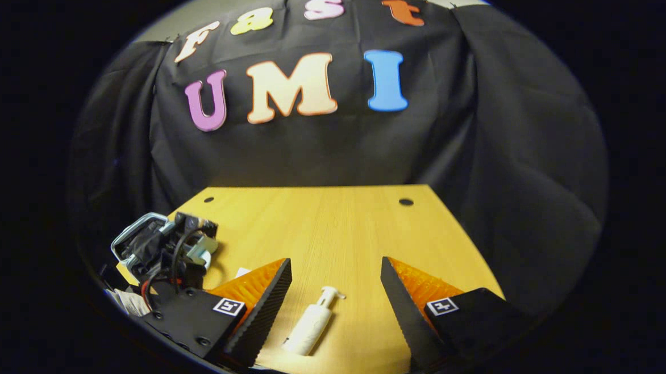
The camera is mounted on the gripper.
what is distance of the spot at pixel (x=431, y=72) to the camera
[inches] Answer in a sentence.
From the viewpoint of this photo, the spot at pixel (x=431, y=72) is 20.4 inches away.
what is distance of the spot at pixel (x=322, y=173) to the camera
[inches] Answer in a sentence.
From the viewpoint of this photo, the spot at pixel (x=322, y=173) is 30.2 inches away.
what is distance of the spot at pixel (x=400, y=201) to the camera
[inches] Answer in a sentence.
From the viewpoint of this photo, the spot at pixel (x=400, y=201) is 24.5 inches away.
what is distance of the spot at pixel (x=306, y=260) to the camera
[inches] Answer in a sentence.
From the viewpoint of this photo, the spot at pixel (x=306, y=260) is 15.2 inches away.
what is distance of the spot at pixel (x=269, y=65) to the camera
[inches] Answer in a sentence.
From the viewpoint of this photo, the spot at pixel (x=269, y=65) is 21.4 inches away.
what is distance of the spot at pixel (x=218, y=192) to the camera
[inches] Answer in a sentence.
From the viewpoint of this photo, the spot at pixel (x=218, y=192) is 30.6 inches away.
